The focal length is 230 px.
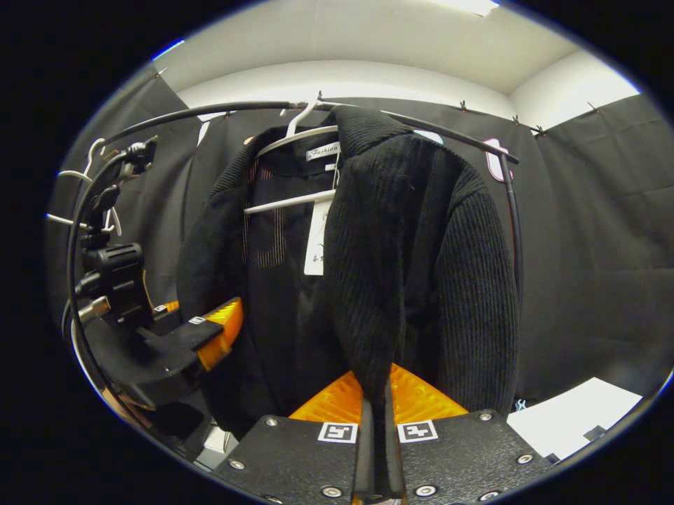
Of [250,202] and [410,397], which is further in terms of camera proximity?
[250,202]

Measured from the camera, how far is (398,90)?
1.012 meters

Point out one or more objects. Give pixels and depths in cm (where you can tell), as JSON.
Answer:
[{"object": "hanger", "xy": [286, 203]}, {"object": "rail", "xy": [243, 106], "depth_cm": 24.8}, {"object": "white sheet", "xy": [580, 414]}, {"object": "post", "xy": [516, 231], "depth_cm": 30.7}]

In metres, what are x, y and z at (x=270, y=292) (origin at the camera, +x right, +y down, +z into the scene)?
(-0.075, 0.049, 0.239)

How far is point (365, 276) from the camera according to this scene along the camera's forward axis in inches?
4.44

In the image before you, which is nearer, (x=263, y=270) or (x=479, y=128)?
(x=263, y=270)

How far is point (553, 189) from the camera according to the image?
0.735 metres

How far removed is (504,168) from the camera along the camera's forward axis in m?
0.321

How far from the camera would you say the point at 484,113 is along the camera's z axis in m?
0.860

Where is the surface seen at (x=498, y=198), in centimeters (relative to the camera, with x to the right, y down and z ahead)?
(72.6, -29.4, 80.2)

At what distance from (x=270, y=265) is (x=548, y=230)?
1221mm

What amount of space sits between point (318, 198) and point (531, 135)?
1.500 meters

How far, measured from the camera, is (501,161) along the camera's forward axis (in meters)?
0.324

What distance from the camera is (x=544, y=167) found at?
75.9cm

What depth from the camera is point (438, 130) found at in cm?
30.0

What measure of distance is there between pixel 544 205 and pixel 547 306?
59.9 cm

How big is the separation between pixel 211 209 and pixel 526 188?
125.0 centimetres

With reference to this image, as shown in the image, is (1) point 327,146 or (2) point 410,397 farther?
(1) point 327,146
